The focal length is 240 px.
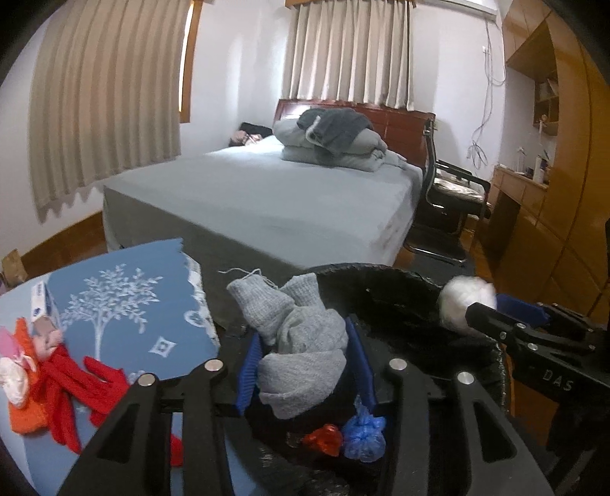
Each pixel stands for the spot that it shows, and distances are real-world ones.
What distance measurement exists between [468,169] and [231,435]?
8.242ft

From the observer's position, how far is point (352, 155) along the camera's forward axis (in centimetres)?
133.2

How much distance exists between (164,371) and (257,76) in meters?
3.285

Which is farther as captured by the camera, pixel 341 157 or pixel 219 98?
pixel 219 98

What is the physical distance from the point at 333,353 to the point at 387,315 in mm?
291

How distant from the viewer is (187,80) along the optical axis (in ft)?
5.355

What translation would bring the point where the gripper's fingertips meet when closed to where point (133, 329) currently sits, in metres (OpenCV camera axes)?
(-0.216, 0.051, 0.096)

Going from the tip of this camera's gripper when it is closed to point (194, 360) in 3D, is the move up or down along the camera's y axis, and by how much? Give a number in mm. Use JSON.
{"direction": "down", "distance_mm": 70}

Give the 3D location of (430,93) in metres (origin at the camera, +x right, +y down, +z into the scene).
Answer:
(1.212, -1.622, 1.584)

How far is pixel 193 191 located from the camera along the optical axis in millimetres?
820

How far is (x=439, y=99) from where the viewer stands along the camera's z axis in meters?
1.571

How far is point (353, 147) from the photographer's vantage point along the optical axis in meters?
1.284

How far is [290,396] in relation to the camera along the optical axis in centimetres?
7.9

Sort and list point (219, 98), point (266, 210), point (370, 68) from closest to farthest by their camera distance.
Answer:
1. point (266, 210)
2. point (370, 68)
3. point (219, 98)

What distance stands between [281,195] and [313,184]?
0.234 meters

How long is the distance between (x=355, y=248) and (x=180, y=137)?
7.684ft

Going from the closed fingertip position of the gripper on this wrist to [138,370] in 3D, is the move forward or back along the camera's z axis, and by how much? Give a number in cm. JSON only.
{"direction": "forward", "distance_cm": 5.3}

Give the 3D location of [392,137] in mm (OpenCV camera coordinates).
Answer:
(835, -1178, 1900)

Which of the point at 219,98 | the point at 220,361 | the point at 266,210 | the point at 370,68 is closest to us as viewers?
the point at 220,361

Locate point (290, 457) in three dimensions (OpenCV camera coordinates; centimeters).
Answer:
(-1.1, 15.1, 13.2)

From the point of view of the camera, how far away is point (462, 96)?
4.702ft

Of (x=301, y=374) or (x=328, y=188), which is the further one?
(x=328, y=188)

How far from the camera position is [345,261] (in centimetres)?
50.3

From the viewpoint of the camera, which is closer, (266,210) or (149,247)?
(149,247)

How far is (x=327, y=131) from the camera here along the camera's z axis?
1.207 metres

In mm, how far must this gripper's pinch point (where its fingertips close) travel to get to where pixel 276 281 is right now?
423
